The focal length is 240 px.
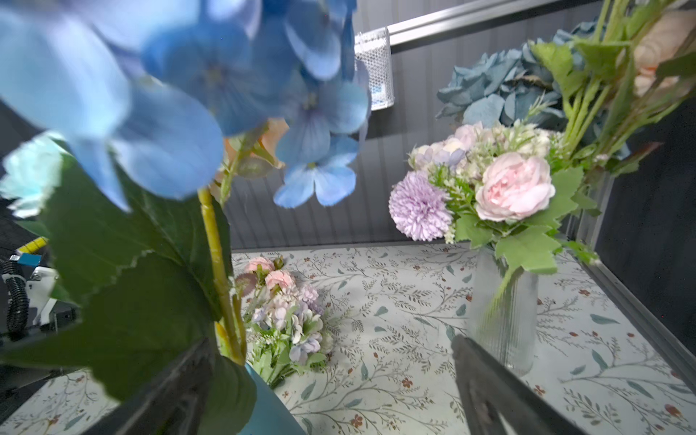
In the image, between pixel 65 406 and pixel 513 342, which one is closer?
pixel 513 342

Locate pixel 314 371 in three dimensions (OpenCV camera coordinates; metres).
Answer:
(-0.037, 0.260, 0.425)

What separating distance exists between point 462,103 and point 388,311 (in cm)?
37.1

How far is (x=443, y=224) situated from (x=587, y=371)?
0.33 m

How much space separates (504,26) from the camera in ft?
1.44

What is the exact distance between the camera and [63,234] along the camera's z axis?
101 millimetres

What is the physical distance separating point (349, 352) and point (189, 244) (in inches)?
14.73

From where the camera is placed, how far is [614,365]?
0.34 meters

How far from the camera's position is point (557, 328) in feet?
1.28

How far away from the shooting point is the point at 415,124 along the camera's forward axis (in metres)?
0.55

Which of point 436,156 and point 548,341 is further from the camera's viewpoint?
point 548,341

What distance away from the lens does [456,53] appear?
47.1 centimetres

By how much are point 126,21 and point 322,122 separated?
0.210 feet

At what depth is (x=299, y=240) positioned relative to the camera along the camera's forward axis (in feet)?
2.59

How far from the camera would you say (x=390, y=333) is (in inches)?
17.69

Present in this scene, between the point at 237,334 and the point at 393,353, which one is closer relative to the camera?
the point at 237,334

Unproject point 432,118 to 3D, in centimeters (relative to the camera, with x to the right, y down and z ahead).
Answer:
(21.3, -19.2, 53.5)

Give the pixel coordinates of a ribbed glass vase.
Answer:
(505, 313)
